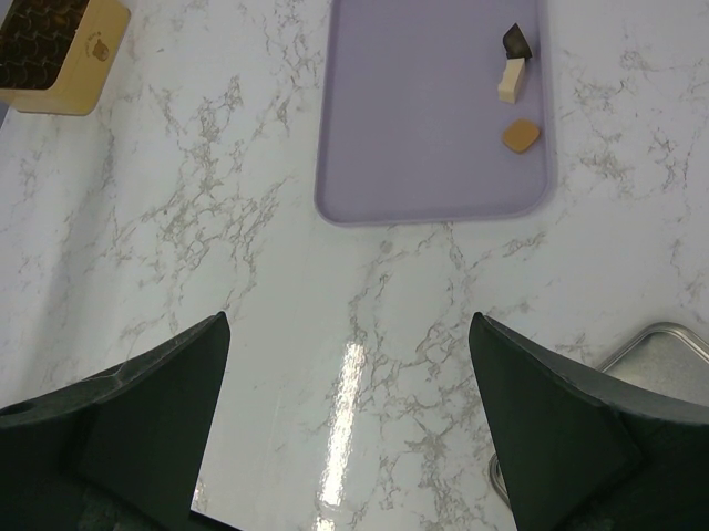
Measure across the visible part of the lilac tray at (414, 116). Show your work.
Physical span ~ 22.3 cm
Edges: (324, 112), (544, 112)
Apparent span = 544 - 324 = 220 px
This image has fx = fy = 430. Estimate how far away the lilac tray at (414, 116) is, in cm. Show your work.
Depth = focal length * physical span / apparent span = 430 * 22.3 / 220 = 43.6 cm
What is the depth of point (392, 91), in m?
0.45
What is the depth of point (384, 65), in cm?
46.4
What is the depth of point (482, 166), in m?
0.40
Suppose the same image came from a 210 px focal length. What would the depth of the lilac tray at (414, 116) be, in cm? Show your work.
Depth = focal length * physical span / apparent span = 210 * 22.3 / 220 = 21.3 cm
